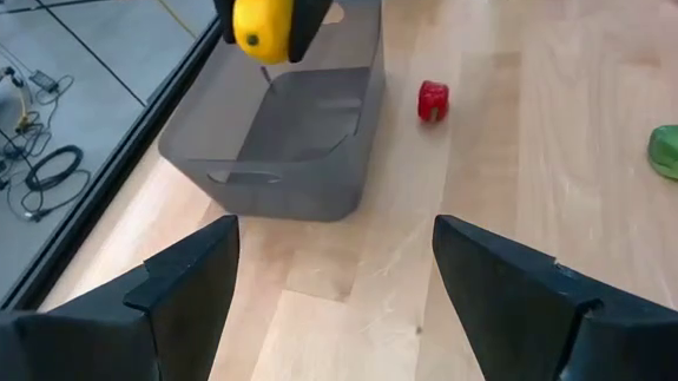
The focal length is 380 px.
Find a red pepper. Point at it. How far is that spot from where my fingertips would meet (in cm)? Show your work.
Where the fingertips would meet: at (339, 239), depth ≈ 11.0 cm
Red pepper: at (433, 92), depth ≈ 30.3 cm
Forward = object depth - fingertip depth = 30.3 - 11.0 = 19.3 cm
Right of the fingertips ≈ 9.3 cm
Down from the fingertips ≈ -8.3 cm
Total distance = √(forward² + right² + down²) = √(19.3² + 9.3² + (-8.3)²) = 23.0 cm
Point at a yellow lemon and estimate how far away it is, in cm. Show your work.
Location: (262, 7)
Opposite edges: (234, 12), (290, 18)
Size in the image = √((290 - 234)² + (18 - 12)²) = 56 px
Real size ≈ 3.4 cm
Depth = focal length × real size / size in the image = 380 × 3.4 / 56 = 23.1 cm
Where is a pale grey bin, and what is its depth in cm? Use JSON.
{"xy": [265, 140], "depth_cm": 36.2}
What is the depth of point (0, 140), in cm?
219.9
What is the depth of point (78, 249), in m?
0.347
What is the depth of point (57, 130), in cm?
212.8
